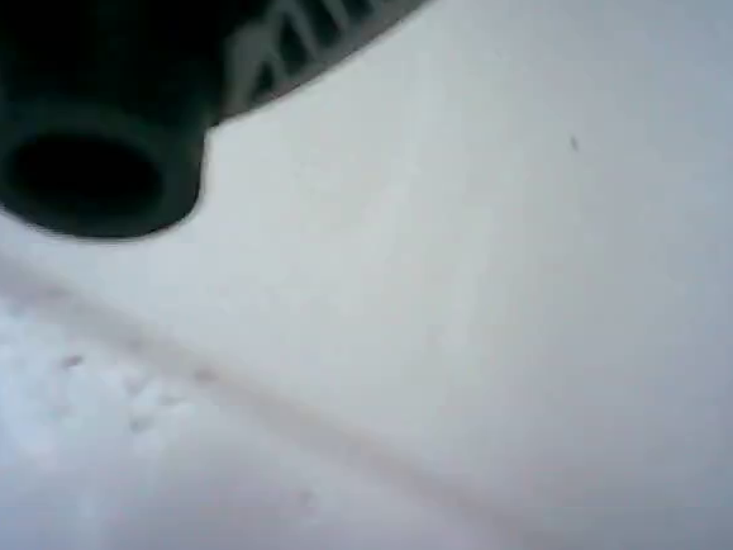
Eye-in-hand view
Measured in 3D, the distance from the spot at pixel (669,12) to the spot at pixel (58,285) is twenty-two centimetres.
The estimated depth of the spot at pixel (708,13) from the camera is seventeen centimetres.
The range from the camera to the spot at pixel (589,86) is eighteen centimetres.
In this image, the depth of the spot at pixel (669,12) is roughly seventeen centimetres.
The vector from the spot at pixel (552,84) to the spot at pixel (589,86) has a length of one centimetre.
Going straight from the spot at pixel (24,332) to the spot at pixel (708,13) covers twenty-five centimetres.
